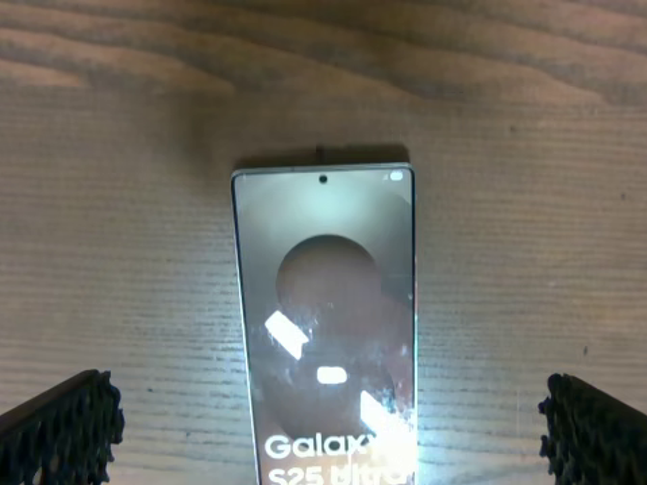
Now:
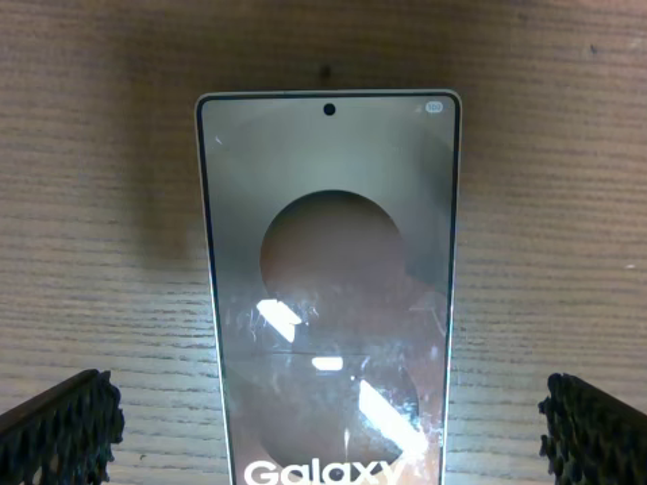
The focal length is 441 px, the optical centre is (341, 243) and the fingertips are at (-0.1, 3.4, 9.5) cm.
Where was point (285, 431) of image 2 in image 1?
[295, 412]
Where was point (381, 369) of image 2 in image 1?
[365, 364]
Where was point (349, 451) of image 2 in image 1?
[343, 427]
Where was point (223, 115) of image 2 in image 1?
[249, 184]
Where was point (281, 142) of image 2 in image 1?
[290, 201]
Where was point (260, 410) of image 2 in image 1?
[276, 395]
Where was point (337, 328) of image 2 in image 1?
[332, 334]
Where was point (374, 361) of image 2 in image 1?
[360, 358]
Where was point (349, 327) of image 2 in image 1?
[341, 334]
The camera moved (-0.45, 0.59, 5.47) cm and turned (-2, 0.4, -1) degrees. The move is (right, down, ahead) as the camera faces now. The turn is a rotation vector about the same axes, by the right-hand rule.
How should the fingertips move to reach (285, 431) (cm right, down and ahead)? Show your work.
Same point in image 1: (295, 412)
Lens distortion: small
With the camera's turn undone = (295, 412) rotated by (2, -0.4, 1) degrees = (290, 394)
Disparity in y = 394 - 431 = -37 px
Pixels from centre = 394 - 243 = 151 px
Depth = (focal length × move down - pixels from centre × move ahead) / disparity = (441 × 0.59 - 151 × 5.47) / (-37) = (260.19 - 825.97) / (-37) = -565.78 / (-37) = 15.3 cm
Right of the camera = (x - centre x) × depth / focal length = (285 - 341) × 15.3 / 441 = -1.9 cm
Down from the camera = (y - centre y) × depth / focal length = (431 - 243) × 15.3 / 441 = 6.5 cm
From the fingertips = (right, down, depth) - fingertips = (-1.9, 6.5, 15.3) - (-0.1, 3.4, 9.5) = (-1.8, 3.1, 5.8) cm
If I closed now, would that point be between the fingertips? no
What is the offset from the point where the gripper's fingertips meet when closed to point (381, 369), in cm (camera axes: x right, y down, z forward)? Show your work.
Same point in image 1: (365, 364)
Lens distortion: small
With the camera's turn undone = (365, 364) rotated by (2, -0.4, 1) degrees = (360, 348)
Disparity in x = 360 - 381 = -21 px
Pixels from centre = 360 - 341 = 19 px
Depth = (focal length × move right - pixels from centre × move ahead) / disparity = (441 × (-0.45) - 19 × 5.47) / (-21) = (-198.45 - 103.93) / (-21) = -302.38 / (-21) = 14.4 cm
Right of the camera = (x - centre x) × depth / focal length = (381 - 341) × 14.4 / 441 = 1.3 cm
Down from the camera = (y - centre y) × depth / focal length = (369 - 243) × 14.4 / 441 = 4.1 cm
From the fingertips = (right, down, depth) - fingertips = (1.3, 4.1, 14.4) - (-0.1, 3.4, 9.5) = (1.4, 0.7, 4.9) cm
If I closed now, would that point be between the fingertips? no
